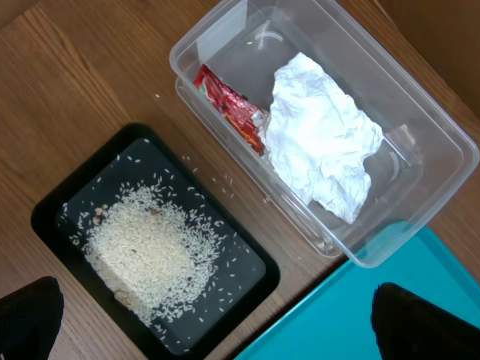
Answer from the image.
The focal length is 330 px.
Sighting down the gripper, is the red sauce packet at column 232, row 105 within 2 cm of that line? Return a boolean. false
In gripper-forward terms, how far away is the black tray at column 245, row 280 from the tips? 25.4 cm
What lateral offset separates the black tray at column 245, row 280 from the gripper's fingertips? 3.4 cm to the right
Quick check: fingertips to the red sauce packet at column 232, row 105, along the approach axis, how far? 35.8 cm
